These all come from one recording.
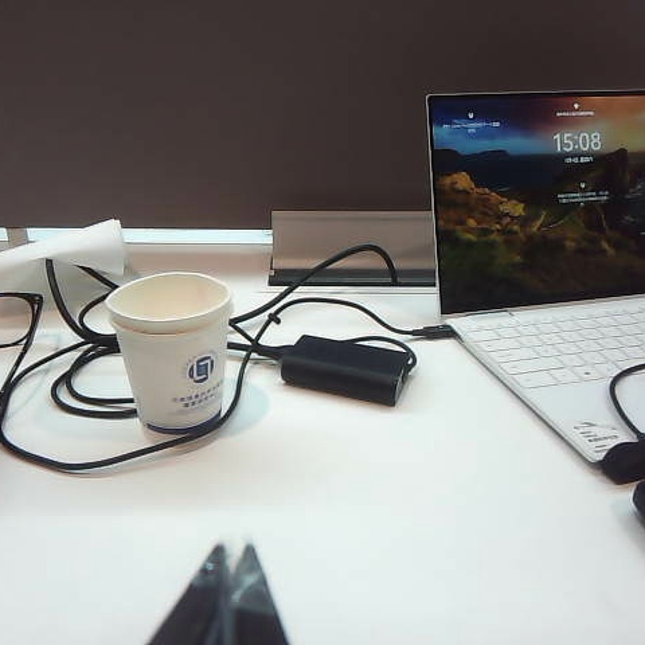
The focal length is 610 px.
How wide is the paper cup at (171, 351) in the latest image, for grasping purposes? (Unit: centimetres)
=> approximately 6.4 centimeters
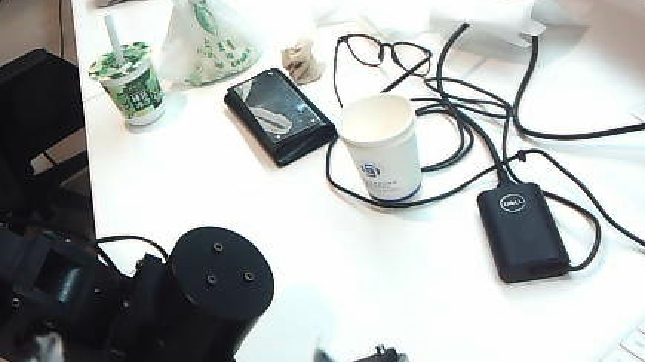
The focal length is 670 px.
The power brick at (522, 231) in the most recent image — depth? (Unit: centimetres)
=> approximately 55.7 centimeters
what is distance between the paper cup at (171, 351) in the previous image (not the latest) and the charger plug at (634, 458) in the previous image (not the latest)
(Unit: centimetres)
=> approximately 27.9 centimeters
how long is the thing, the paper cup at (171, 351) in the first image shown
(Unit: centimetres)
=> approximately 10.0 centimeters
